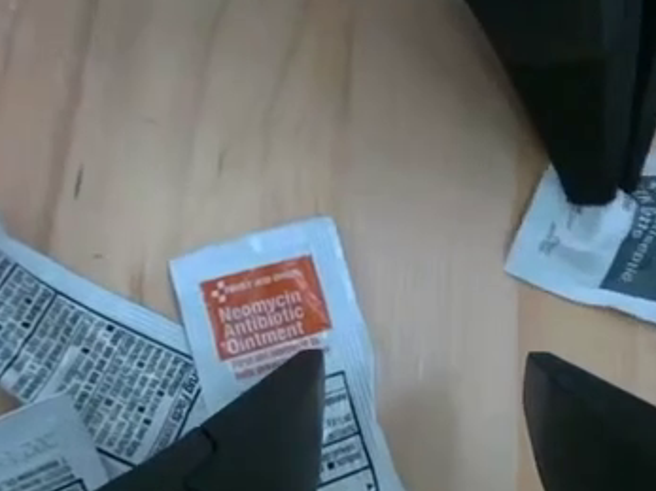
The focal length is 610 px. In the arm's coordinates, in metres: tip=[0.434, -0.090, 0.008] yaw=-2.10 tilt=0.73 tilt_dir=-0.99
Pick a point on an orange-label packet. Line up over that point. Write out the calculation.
Orange-label packet: at (267, 314)
Where the gripper would land: (388, 381)
Offset right in the image ≈ -0.026 m
Offset up in the image ≈ 0.010 m
Image right, in the arm's axes = (cos(yaw), sin(yaw)) = (cos(-2.10), sin(-2.10)) = (-0.505, -0.863)
Image up, in the arm's axes = (-sin(yaw), cos(yaw)) = (0.863, -0.505)
Move = offset right × image right + offset up × image up = -0.026 × (-0.505, -0.863) + 0.010 × (0.863, -0.505) = (0.022, 0.017) m
Goal = tip + move = (0.434, -0.090) + (0.022, 0.017) = (0.456, -0.073) m
Length of the move = √(0.022² + 0.017²) = 0.028 m
Lined up to begin with (within 0.02 m)? 0.028 ≥ 0.02, so no
